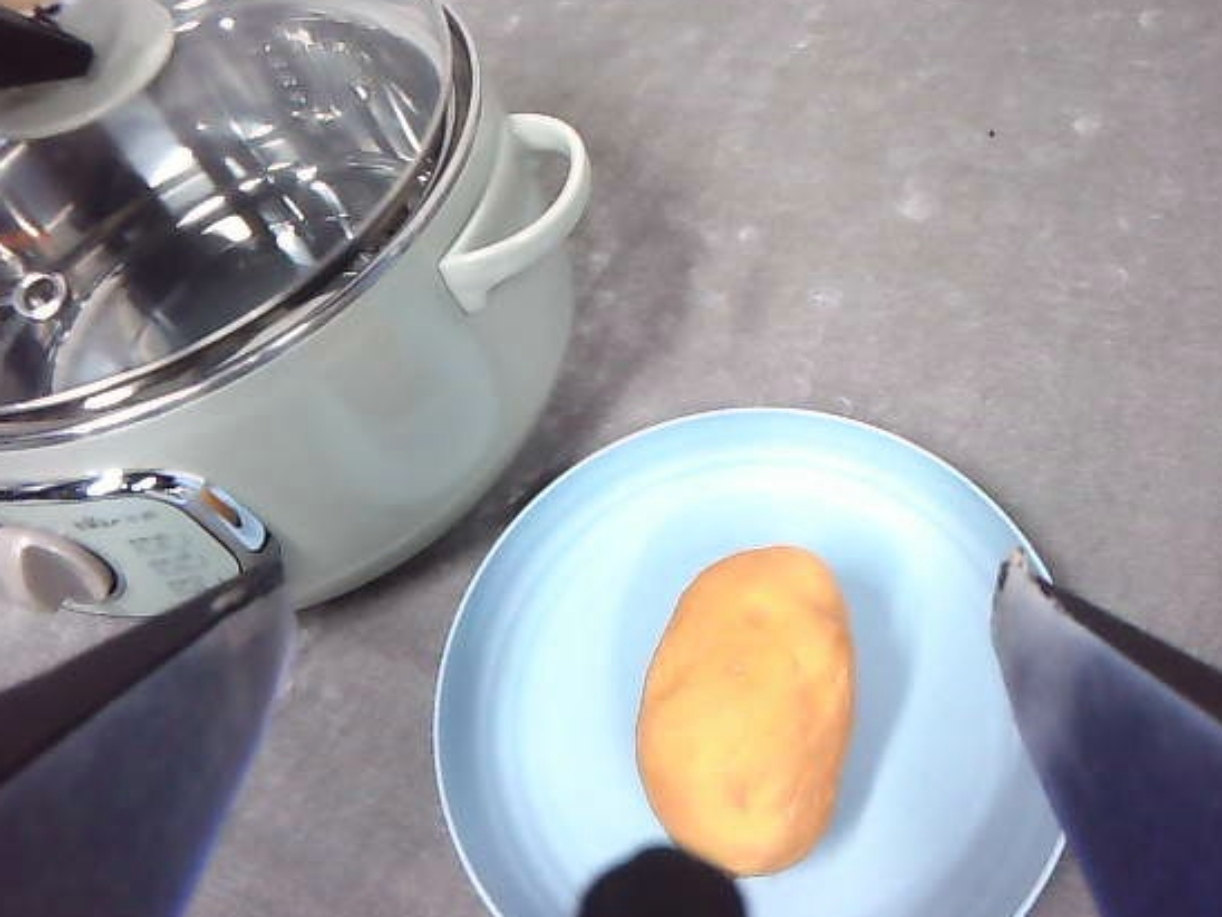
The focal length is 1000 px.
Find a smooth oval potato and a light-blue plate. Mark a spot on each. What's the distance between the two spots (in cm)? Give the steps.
Smooth oval potato: at (750, 686), depth ≈ 27.6 cm
Light-blue plate: at (944, 837), depth ≈ 29.6 cm
Offset in the image plane ≈ 7.7 cm
Depth offset = 29.6 − 27.6 = 2.0 cm
Straight-line distance = √(offset in the image plane² + depth offset²) = √(7.7² + 2.0²) = 8.0 cm
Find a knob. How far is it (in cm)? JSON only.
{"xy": [45, 570], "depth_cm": 31.0}
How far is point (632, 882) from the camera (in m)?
0.304
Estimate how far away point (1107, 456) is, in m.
0.362
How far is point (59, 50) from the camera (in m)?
0.284
